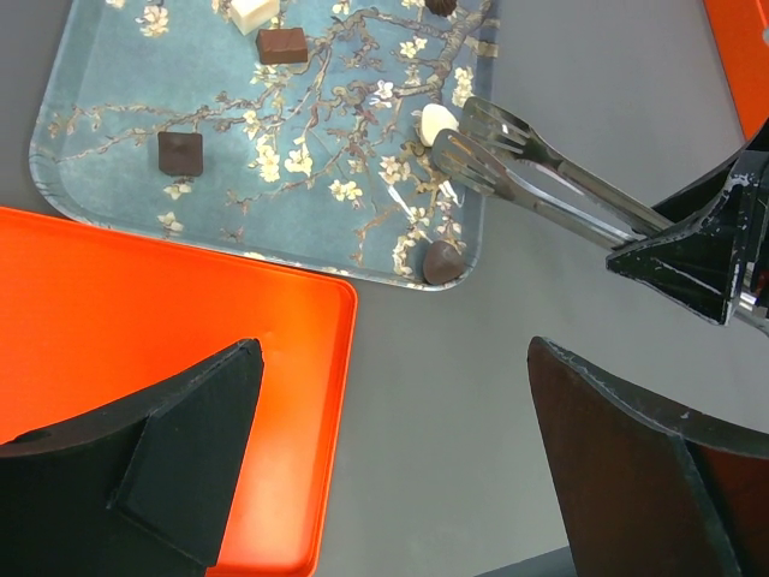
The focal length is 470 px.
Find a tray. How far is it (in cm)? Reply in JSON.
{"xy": [108, 144], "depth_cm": 30.7}
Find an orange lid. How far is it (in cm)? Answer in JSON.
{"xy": [144, 313], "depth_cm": 29.9}
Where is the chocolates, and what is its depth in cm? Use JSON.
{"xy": [282, 45], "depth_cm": 34.1}
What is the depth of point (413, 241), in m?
0.367
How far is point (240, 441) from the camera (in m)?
0.130
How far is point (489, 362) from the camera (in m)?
0.374
